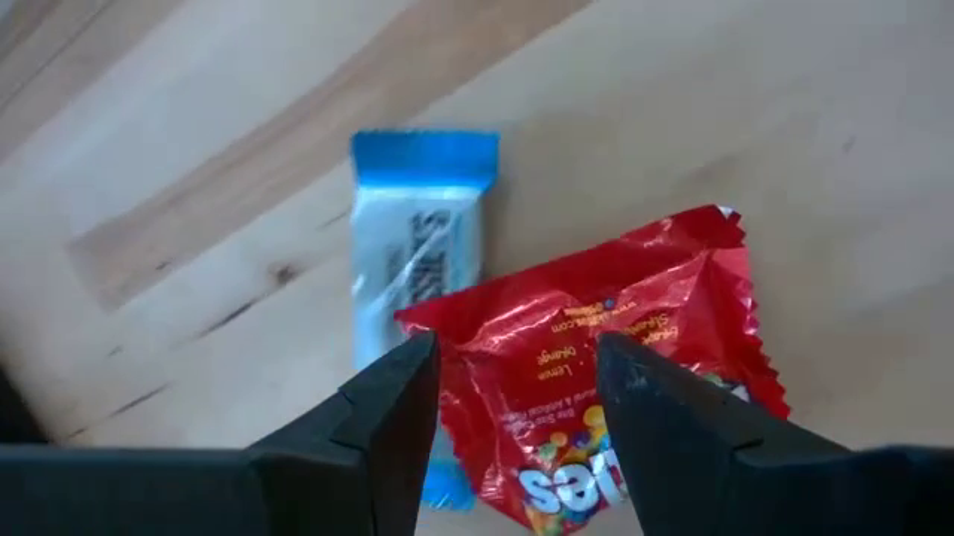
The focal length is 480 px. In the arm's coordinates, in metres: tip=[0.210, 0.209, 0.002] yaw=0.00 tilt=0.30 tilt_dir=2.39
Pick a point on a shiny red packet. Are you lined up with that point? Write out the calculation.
Shiny red packet: pixel (552, 349)
Spot straight below the gripper: (524, 356)
Offset right in the image ≈ 0.007 m
Offset up in the image ≈ 0.002 m
Image right, in the arm's axes = (cos(yaw), sin(yaw)) = (cos(0.00), sin(0.00)) = (1.000, 0.000)
Image up, in the arm's axes = (-sin(yaw), cos(yaw)) = (0.000, 1.000)
Move = offset right × image right + offset up × image up = 0.007 × (1.000, 0.000) + 0.002 × (0.000, 1.000) = (0.007, 0.002) m
New position = tip + move = (0.210, 0.209) + (0.007, 0.002) = (0.217, 0.211) m
Distance to move = √(0.007² + 0.002²) = 0.007 m
Lined up (within 0.02 m)? 0.007 < 0.02, so yes
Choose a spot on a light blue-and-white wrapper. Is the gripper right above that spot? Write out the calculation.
Light blue-and-white wrapper: pixel (419, 238)
Spot straight below the gripper: (524, 356)
Offset right in the image ≈ -0.025 m
Offset up in the image ≈ 0.026 m
Image right, in the arm's axes = (cos(yaw), sin(yaw)) = (cos(0.00), sin(0.00)) = (1.000, 0.000)
Image up, in the arm's axes = (-sin(yaw), cos(yaw)) = (0.000, 1.000)
Move = offset right × image right + offset up × image up = -0.025 × (1.000, 0.000) + 0.026 × (0.000, 1.000) = (-0.025, 0.026) m
New position = tip + move = (0.210, 0.209) + (-0.025, 0.026) = (0.185, 0.235) m
Distance to move = √((-0.025)² + 0.026²) = 0.036 m
Lined up (within 0.02 m)? 0.036 ≥ 0.02, so no
